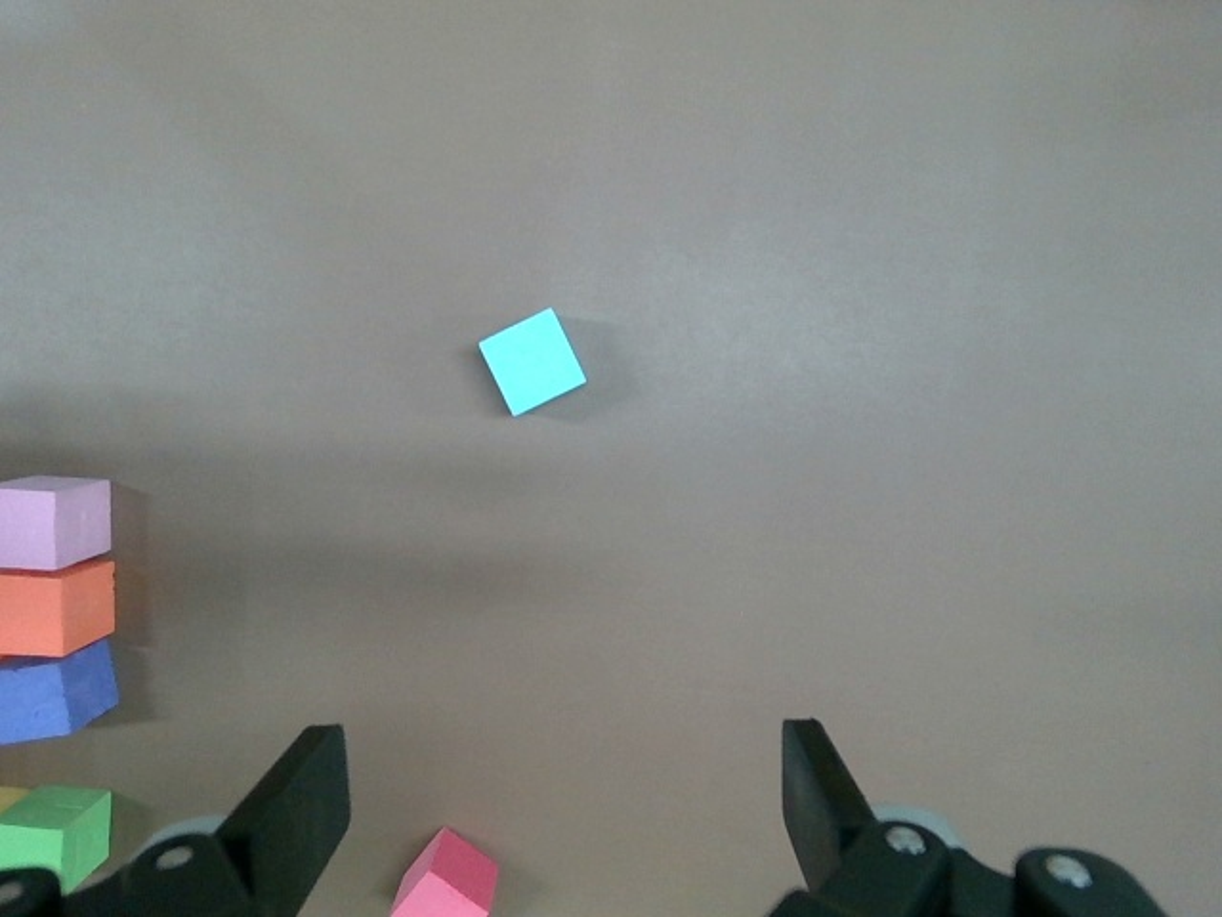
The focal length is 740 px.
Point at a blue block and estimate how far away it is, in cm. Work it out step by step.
Location: (531, 362)
Edge pixels: (514, 324), (551, 400)
Span in pixels = sqrt((551 - 514)^2 + (400 - 324)^2) = 85 px
Actual span: about 6.0 cm
Depth = focal length * actual span / span in pixels = 740 * 6.0 / 85 = 52.2 cm
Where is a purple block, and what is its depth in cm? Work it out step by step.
Location: (52, 516)
Edge pixels: (55, 478), (55, 570)
Span in pixels = 570 - 478 = 92 px
Actual span: about 7.2 cm
Depth = focal length * actual span / span in pixels = 740 * 7.2 / 92 = 57.9 cm
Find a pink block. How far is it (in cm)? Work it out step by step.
Location: (451, 877)
Edge pixels: (407, 872), (497, 872)
Span in pixels = 497 - 407 = 90 px
Actual span: about 7.4 cm
Depth = focal length * actual span / span in pixels = 740 * 7.4 / 90 = 60.8 cm
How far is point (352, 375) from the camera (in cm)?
59.1
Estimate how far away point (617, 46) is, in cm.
56.5
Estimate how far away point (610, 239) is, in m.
0.58
